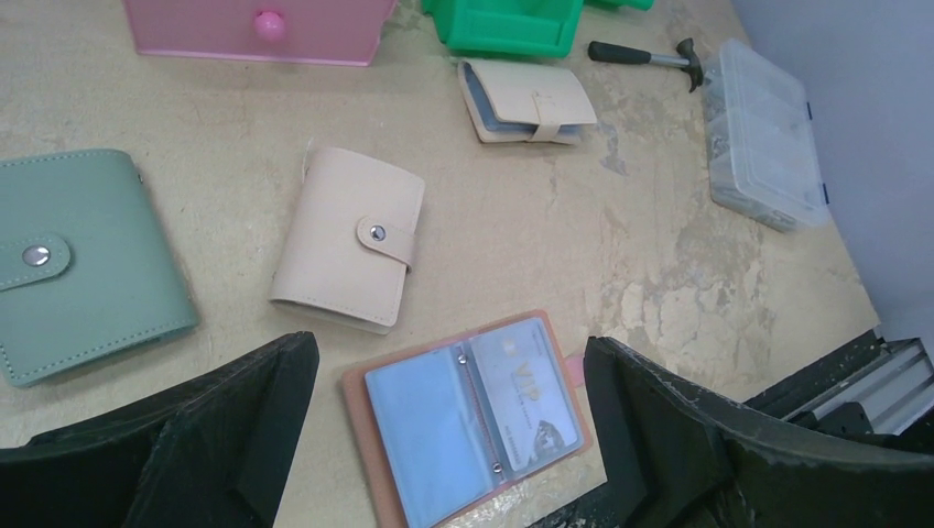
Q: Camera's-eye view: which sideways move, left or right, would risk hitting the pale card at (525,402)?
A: right
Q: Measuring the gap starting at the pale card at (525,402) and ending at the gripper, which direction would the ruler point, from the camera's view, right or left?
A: left
